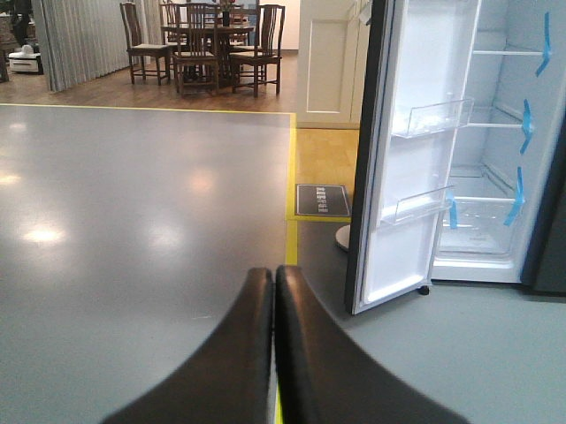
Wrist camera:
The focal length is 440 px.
Depth of point column 428, row 306 from the viewer? [m] A rough figure will do.
=> 1.6 metres
Depth of point column 327, row 61 from the viewer? [m] A rough figure will do.
=> 3.8 metres
Depth of point column 111, row 214 from the viewer? [m] A rough figure will do.
=> 2.3 metres
Depth of point column 419, row 180 from the viewer? [m] A rough figure will do.
=> 1.4 metres
Depth of point column 538, row 306 from the viewer? [m] A rough figure will do.
=> 1.6 metres
